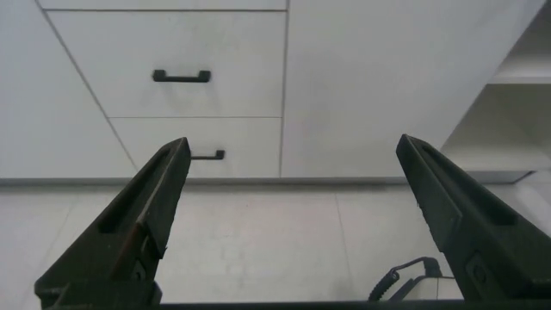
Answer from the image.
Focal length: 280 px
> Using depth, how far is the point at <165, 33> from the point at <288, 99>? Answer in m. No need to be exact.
Just about 0.25 metres.
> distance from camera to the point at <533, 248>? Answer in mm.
Maybe 72 millimetres.
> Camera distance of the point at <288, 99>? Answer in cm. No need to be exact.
Roughly 56 centimetres from the viewpoint.
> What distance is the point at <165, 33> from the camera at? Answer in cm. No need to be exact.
I'd estimate 46 centimetres.
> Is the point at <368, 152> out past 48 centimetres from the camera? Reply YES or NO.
YES
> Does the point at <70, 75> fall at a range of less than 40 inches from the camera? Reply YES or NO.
YES
